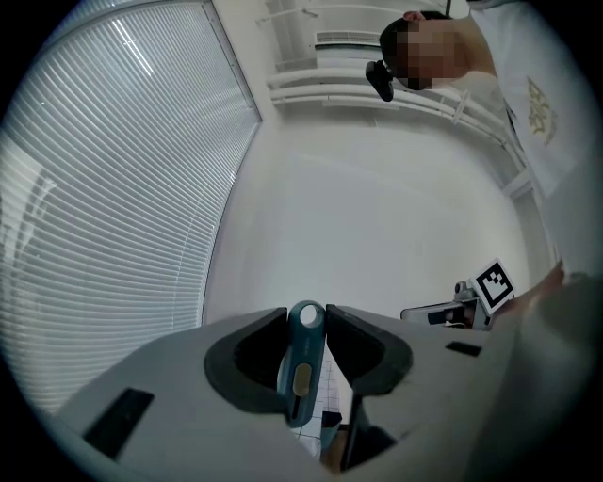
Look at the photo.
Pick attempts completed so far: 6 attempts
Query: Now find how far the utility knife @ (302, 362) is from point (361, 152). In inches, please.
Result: 54.7in
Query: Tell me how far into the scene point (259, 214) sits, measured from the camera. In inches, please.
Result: 40.8in
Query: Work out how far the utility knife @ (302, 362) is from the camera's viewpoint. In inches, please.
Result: 3.4in
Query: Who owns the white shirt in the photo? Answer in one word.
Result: Unknown
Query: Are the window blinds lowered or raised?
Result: Lowered
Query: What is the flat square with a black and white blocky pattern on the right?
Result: It is a printed fiducial marker, the kind a camera can track.
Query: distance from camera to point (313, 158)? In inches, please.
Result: 44.2in
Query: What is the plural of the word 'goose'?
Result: Geese
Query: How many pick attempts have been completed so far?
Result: 6 pick attempts have been completed so far.
